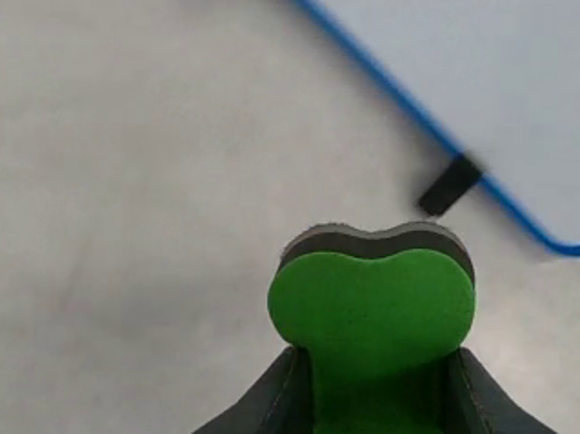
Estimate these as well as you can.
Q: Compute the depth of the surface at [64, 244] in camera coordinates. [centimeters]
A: 30.2 cm
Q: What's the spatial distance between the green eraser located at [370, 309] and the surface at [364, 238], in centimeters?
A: 1.4 cm
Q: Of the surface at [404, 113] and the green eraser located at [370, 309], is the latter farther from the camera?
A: no
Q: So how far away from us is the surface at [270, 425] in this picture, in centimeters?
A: 9.8 cm
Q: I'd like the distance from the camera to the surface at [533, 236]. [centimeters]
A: 29.8 cm
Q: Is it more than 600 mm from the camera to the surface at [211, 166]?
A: no
